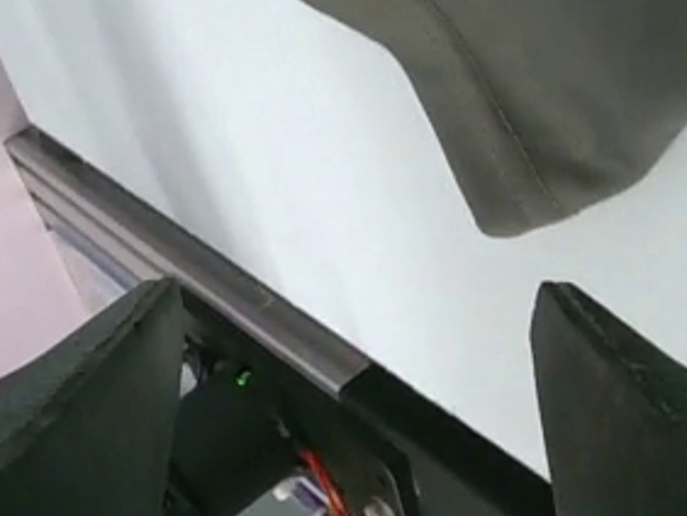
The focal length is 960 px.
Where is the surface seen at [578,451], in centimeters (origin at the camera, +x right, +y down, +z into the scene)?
(3.0, 2.5, 11.9)

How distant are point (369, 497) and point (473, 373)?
14.2cm

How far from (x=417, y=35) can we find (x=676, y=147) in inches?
2.83

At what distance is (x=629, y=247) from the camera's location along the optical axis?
0.22 meters

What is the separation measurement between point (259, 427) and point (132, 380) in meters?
0.35

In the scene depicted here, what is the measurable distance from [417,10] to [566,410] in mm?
132

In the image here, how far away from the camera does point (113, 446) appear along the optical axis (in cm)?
11.0

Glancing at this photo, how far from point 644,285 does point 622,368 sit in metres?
0.12

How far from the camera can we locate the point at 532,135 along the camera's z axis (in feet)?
0.72

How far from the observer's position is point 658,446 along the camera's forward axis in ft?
0.29

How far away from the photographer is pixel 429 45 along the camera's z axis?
0.23 meters

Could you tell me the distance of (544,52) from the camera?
0.20 meters

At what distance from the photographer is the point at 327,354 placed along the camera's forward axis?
1.285 ft

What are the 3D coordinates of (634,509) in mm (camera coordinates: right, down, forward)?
(30, 26, 96)

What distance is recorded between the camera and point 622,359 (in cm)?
10.9

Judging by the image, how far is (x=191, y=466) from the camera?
1.462ft

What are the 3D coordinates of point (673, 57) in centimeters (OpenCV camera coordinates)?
(6.3, -3.9, 18.1)
